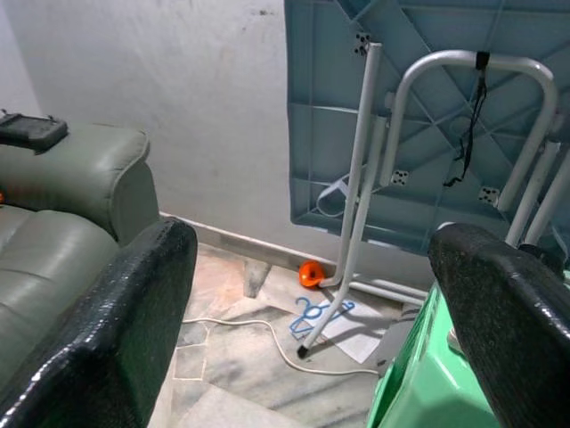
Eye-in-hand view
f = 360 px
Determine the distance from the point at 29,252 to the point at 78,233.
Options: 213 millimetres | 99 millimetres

99 millimetres

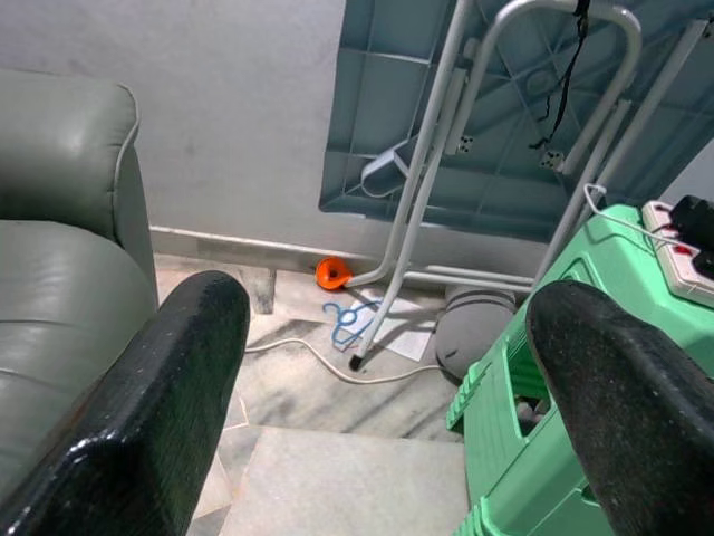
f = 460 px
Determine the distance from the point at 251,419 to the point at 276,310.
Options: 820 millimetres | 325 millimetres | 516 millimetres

325 millimetres

